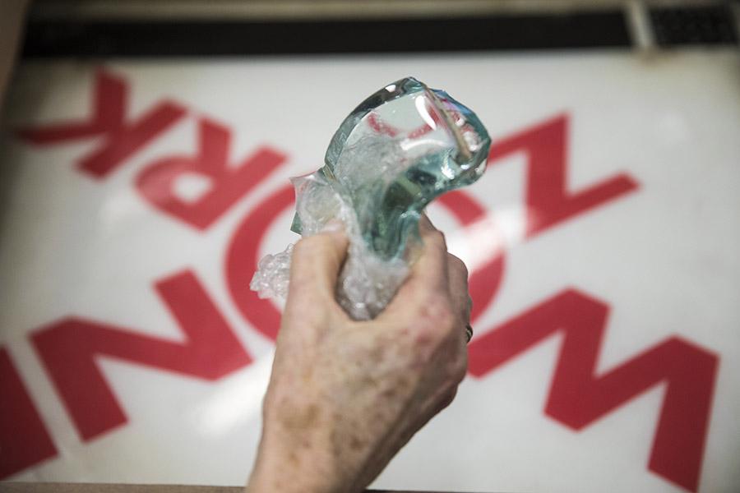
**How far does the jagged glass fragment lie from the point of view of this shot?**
Depth: 504 millimeters.

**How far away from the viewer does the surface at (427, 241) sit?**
It's 507 millimeters away.

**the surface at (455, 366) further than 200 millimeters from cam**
yes

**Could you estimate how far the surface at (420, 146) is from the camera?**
Looks like 508 millimeters.

